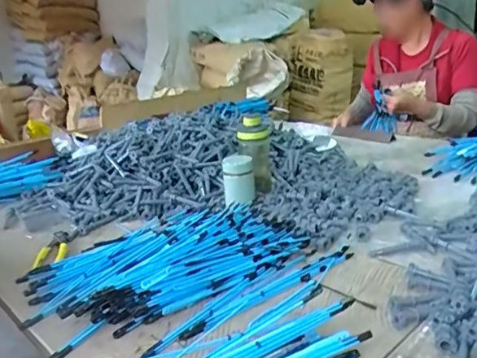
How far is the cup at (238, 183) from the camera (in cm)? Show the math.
Endpoints: (236, 154), (241, 204)
Actual size: about 10.7 cm
Apparent size = sqrt((241 - 236)^2 + (204 - 154)^2) = 50 px
Focal length: about 460 px
Distance from the camera = focal length * actual size / apparent size = 460 * 10.7 / 50 = 98.4 cm
